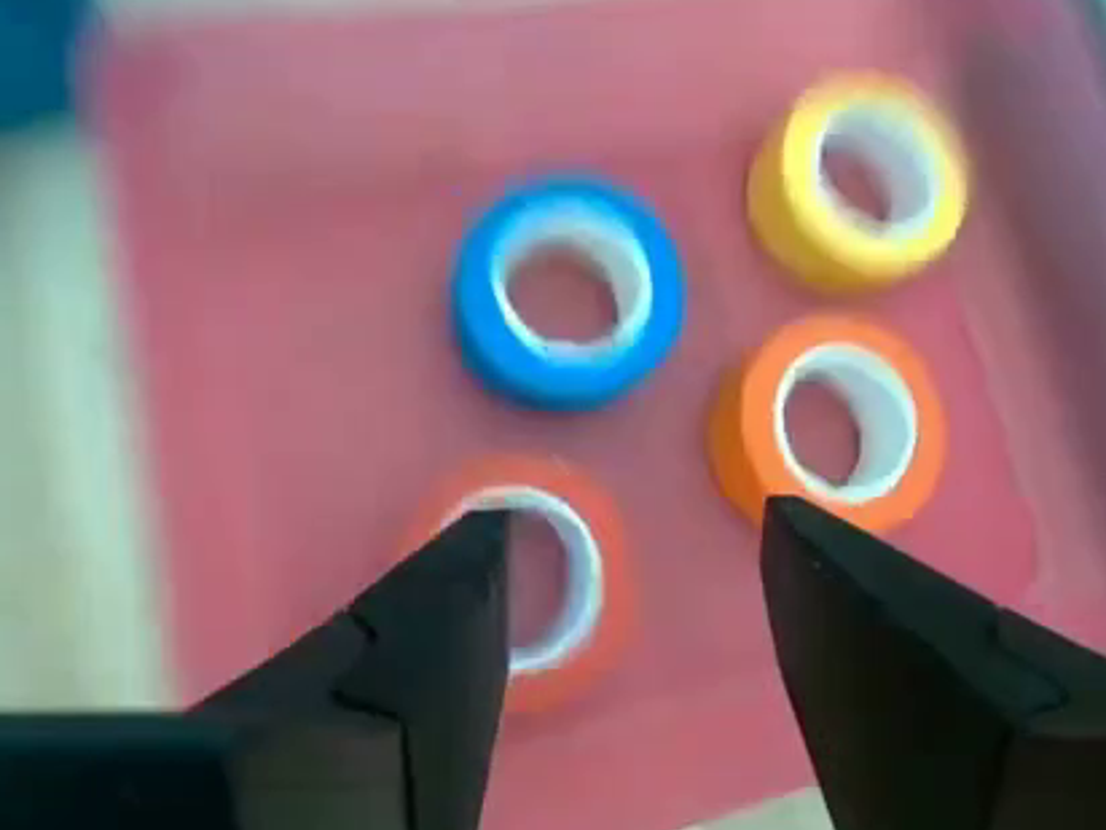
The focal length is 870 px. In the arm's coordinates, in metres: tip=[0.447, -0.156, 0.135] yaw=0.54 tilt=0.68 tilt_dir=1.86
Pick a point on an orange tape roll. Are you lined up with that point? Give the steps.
Orange tape roll: pixel (830, 350)
Where the gripper would land if it went straight down: (492, 593)
Gap right in the picture ≈ 0.088 m
Gap up in the picture ≈ 0.065 m
Picture right, in the arm's axes = (cos(yaw), sin(yaw)) = (cos(0.54), sin(0.54)) = (0.858, 0.514)
Picture up, in the arm's axes = (-sin(yaw), cos(yaw)) = (-0.514, 0.858)
Move = gap right · picture right + gap up · picture up = 0.088 · (0.858, 0.514) + 0.065 · (-0.514, 0.858) = (0.042, 0.101) m
Target = tip + move = (0.447, -0.156) + (0.042, 0.101) = (0.489, -0.055) m
Distance to move = √(0.042² + 0.101²) = 0.109 m
Lined up (within 0.02 m)? 0.109 ≥ 0.02, so no
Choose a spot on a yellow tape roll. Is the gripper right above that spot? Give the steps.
Yellow tape roll: pixel (865, 114)
Where the gripper would land if it went straight down: (492, 593)
Gap right in the picture ≈ 0.102 m
Gap up in the picture ≈ 0.137 m
Picture right, in the arm's axes = (cos(yaw), sin(yaw)) = (cos(0.54), sin(0.54)) = (0.858, 0.514)
Picture up, in the arm's axes = (-sin(yaw), cos(yaw)) = (-0.514, 0.858)
Move = gap right · picture right + gap up · picture up = 0.102 · (0.858, 0.514) + 0.137 · (-0.514, 0.858) = (0.017, 0.170) m
Target = tip + move = (0.447, -0.156) + (0.017, 0.170) = (0.464, 0.014) m
Distance to move = √(0.017² + 0.170²) = 0.171 m
Lined up (within 0.02 m)? 0.171 ≥ 0.02, so no
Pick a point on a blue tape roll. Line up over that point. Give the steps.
Blue tape roll: pixel (581, 216)
Where the gripper would land if it went straight down: (492, 593)
Gap right in the picture ≈ 0.017 m
Gap up in the picture ≈ 0.096 m
Picture right, in the arm's axes = (cos(yaw), sin(yaw)) = (cos(0.54), sin(0.54)) = (0.858, 0.514)
Picture up, in the arm's axes = (-sin(yaw), cos(yaw)) = (-0.514, 0.858)
Move = gap right · picture right + gap up · picture up = 0.017 · (0.858, 0.514) + 0.096 · (-0.514, 0.858) = (-0.035, 0.091) m
Target = tip + move = (0.447, -0.156) + (-0.035, 0.091) = (0.412, -0.065) m
Distance to move = √((-0.035)² + 0.091²) = 0.097 m
Lined up before the move (within 0.02 m)? 0.097 ≥ 0.02, so no
